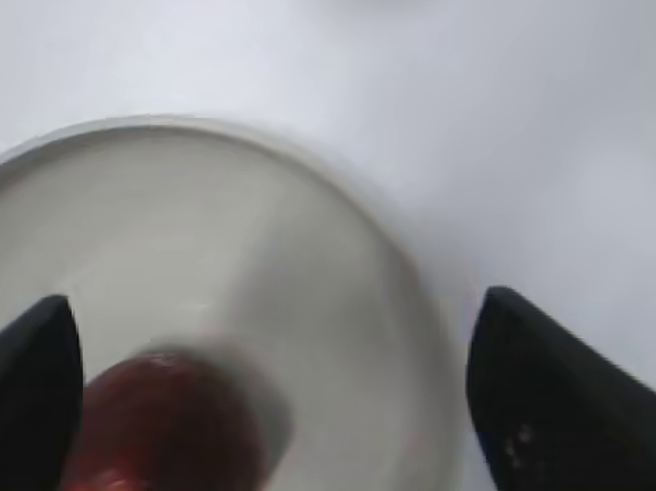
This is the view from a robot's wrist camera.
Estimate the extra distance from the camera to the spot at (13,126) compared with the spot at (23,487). Just about 5.8 in.
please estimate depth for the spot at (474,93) About 8.8 in from the camera.
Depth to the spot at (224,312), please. The camera is 9.1 in from the spot at (224,312).
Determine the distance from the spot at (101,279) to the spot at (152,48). That's roughly 3.2 in.
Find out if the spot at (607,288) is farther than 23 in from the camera no
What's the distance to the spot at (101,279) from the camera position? 9.3 in or so.
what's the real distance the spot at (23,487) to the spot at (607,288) ~7.6 in
